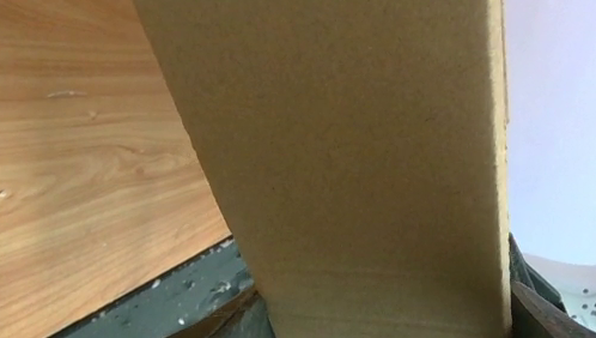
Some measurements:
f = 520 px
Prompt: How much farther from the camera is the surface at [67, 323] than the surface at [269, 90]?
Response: about 7.1in

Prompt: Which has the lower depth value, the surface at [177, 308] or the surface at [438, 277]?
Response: the surface at [438, 277]

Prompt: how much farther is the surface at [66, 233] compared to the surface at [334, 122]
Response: about 6.4in

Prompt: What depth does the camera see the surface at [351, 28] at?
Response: about 3.2in

